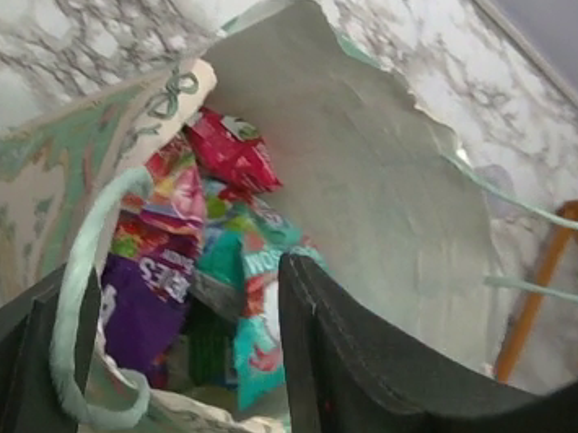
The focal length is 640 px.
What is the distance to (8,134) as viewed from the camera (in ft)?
1.387

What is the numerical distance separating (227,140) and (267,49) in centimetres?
7.9

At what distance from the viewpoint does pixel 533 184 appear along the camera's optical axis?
2.835 ft

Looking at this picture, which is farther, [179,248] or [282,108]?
[282,108]

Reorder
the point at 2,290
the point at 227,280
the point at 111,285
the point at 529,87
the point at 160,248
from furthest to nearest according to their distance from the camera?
the point at 529,87 > the point at 2,290 > the point at 227,280 > the point at 160,248 > the point at 111,285

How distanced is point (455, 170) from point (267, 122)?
104 mm

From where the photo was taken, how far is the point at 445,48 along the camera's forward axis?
77.4 centimetres

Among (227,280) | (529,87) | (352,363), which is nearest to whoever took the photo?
(352,363)

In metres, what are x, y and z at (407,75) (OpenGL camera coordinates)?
(0.131, 0.157, -0.722)

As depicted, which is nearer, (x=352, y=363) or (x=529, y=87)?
(x=352, y=363)

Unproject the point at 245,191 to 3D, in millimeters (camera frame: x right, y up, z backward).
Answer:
(-27, 15, -377)

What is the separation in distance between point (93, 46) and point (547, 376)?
0.672m

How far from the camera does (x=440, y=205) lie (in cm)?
34.5

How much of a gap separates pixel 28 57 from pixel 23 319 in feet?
1.303

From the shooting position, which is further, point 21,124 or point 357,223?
point 21,124

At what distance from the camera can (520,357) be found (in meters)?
0.796

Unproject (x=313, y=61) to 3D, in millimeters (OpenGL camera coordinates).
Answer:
(11, 74, -303)

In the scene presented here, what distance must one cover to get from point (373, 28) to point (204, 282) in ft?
1.520

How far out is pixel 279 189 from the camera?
15.33 inches

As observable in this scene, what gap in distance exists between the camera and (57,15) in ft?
1.504

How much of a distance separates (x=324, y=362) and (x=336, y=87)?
0.800ft

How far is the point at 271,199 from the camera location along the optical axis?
0.394 metres

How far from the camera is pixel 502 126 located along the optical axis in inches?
32.82
